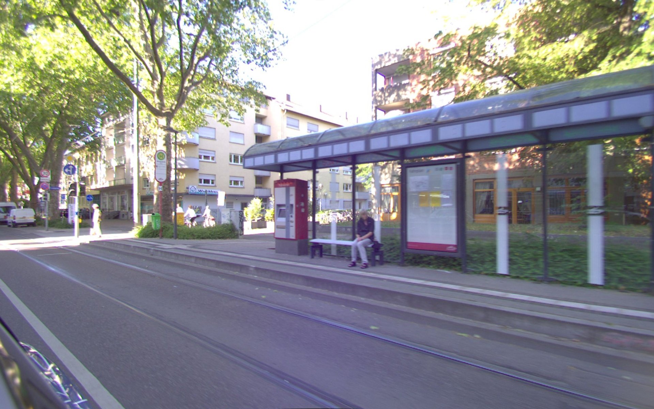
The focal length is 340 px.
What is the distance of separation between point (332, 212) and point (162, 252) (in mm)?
5373

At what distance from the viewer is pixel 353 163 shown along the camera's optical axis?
8154 millimetres

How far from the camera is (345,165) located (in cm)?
837

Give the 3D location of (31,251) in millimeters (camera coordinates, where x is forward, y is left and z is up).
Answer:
(14105, 12068, -1928)

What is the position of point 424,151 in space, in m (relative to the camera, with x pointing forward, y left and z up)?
(7.03, -2.12, 1.04)

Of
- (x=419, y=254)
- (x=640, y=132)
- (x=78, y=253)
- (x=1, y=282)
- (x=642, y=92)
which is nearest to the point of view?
(x=642, y=92)

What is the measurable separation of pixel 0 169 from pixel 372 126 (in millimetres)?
73585

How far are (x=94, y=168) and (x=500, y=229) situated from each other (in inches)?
2648

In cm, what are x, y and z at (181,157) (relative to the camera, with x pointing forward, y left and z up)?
(3844, 1587, 502)

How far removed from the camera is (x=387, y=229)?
55.9 feet

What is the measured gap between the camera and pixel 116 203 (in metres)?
50.7

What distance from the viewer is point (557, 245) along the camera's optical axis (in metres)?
6.81

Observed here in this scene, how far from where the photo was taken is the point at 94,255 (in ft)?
40.3

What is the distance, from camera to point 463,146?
253 inches

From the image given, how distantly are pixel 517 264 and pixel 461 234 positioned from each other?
1150 mm

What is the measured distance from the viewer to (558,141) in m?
5.45

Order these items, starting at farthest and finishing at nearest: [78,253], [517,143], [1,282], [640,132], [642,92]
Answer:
[78,253], [1,282], [517,143], [640,132], [642,92]

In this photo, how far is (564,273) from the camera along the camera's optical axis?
5708 mm

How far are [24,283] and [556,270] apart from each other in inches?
409

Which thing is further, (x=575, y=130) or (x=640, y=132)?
(x=575, y=130)

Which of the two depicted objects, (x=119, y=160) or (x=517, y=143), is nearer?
(x=517, y=143)

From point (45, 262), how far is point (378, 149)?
433 inches

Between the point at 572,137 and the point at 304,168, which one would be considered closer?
the point at 572,137
